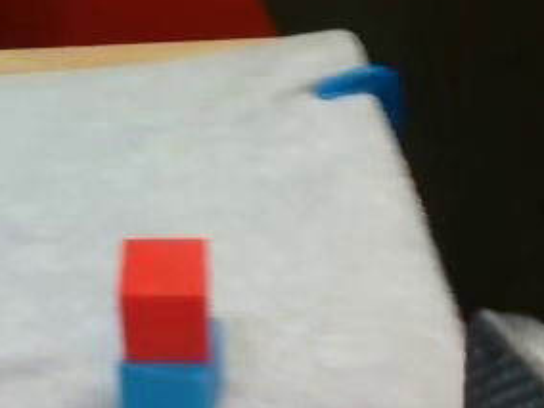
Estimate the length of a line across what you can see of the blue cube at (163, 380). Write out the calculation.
Physical size ≈ 4.7 cm
Edge pixels: (119, 380), (221, 380)
Apparent size = 221 − 119 = 102 px
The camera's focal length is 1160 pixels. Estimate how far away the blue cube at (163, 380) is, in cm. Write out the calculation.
Depth = focal length × physical size / apparent size = 1160 × 4.7 / 102 = 53.5 cm
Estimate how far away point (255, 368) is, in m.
0.561
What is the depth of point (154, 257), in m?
0.513
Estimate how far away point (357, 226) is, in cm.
64.9
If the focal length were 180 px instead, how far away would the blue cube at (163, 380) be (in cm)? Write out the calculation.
Depth = focal length × physical size / apparent size = 180 × 4.7 / 102 = 8.3 cm
